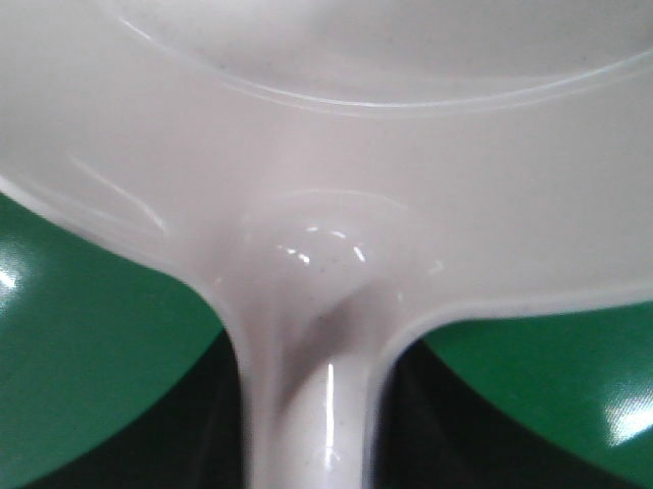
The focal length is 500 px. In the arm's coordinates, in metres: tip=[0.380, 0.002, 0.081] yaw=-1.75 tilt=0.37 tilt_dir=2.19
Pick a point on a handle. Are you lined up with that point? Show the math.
Handle: at (307, 409)
Spot straight below the gripper: (314, 347)
Offset right in the picture ≈ 0.003 m
Offset up in the picture ≈ 0.002 m
Picture right, in the arm's axes = (cos(yaw), sin(yaw)) = (cos(-1.75), sin(-1.75)) = (-0.178, -0.984)
Picture up, in the arm's axes = (-sin(yaw), cos(yaw)) = (0.984, -0.178)
Move = offset right × picture right + offset up × picture up = 0.003 × (-0.178, -0.984) + 0.002 × (0.984, -0.178) = (0.001, -0.003) m
New position = tip + move = (0.380, 0.002) + (0.001, -0.003) = (0.381, -0.001) m
Distance to move = √(0.001² + (-0.003)²) = 0.003 m
Lined up (within 0.02 m)? 0.003 < 0.02, so yes
